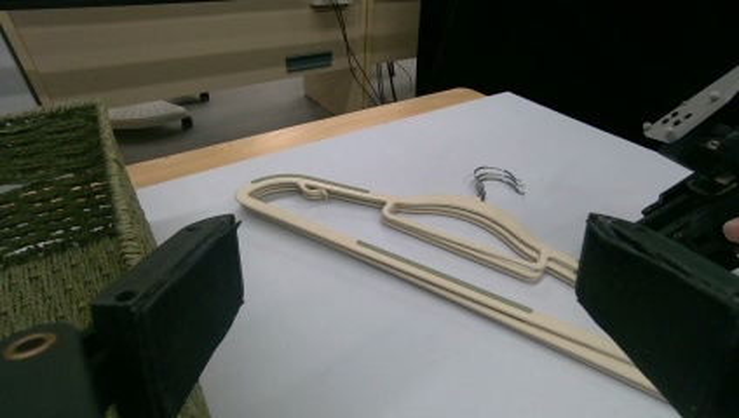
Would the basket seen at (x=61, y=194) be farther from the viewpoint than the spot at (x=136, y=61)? nope
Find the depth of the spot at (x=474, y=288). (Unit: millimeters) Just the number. 312
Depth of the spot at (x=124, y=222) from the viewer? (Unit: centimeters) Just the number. 17.6
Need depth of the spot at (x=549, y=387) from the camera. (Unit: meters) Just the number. 0.247
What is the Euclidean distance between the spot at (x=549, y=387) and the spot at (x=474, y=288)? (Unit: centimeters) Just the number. 8.9
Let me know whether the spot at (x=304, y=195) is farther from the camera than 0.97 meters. nope
